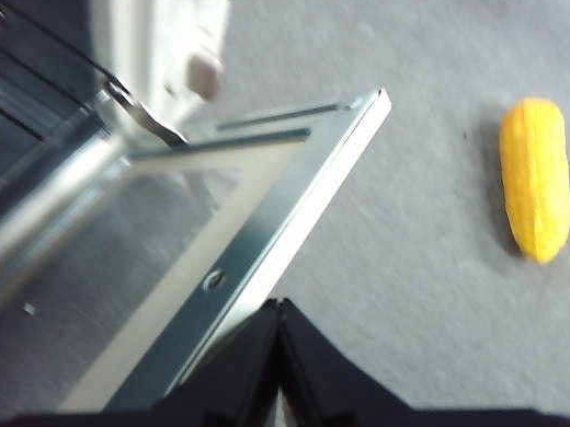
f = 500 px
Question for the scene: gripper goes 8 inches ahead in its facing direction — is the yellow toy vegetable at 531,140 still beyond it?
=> yep
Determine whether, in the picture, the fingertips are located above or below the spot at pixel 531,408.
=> above
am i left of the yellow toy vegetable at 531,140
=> yep
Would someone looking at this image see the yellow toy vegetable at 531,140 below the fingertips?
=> nope
